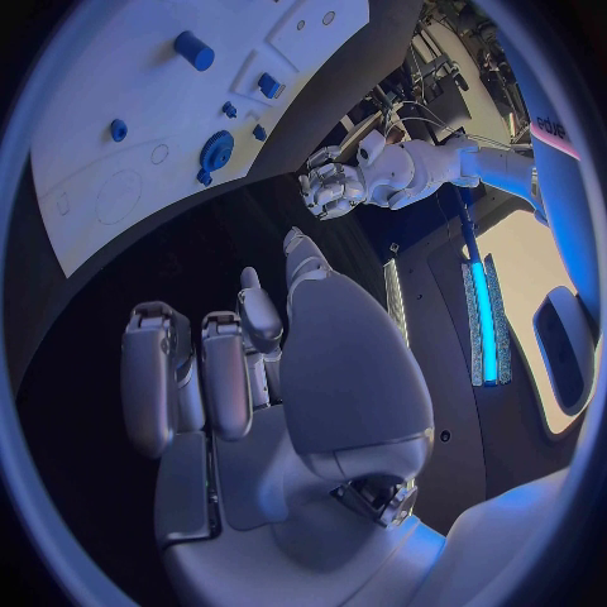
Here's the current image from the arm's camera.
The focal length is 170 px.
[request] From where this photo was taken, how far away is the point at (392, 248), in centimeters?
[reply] Approximately 248 centimeters.
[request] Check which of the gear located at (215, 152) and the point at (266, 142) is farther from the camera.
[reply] The point at (266, 142) lies farther out.
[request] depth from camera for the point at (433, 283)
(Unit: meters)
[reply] Close to 1.67 meters.
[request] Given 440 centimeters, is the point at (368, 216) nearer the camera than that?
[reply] yes
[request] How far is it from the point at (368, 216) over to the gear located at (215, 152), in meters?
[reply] They're about 2.65 meters apart.
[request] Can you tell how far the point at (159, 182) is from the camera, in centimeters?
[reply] 16 centimeters or so.
